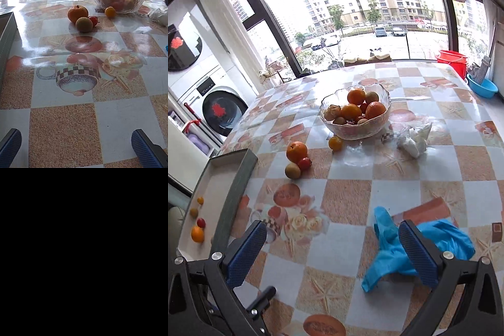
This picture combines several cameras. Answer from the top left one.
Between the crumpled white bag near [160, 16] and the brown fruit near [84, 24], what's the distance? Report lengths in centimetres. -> 18.0
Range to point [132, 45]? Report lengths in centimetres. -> 20.3
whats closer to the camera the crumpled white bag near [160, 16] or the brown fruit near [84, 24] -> brown fruit
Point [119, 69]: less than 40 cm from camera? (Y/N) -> Y.
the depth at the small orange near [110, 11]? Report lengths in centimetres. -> 24.5
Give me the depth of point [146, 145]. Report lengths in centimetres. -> 8.5
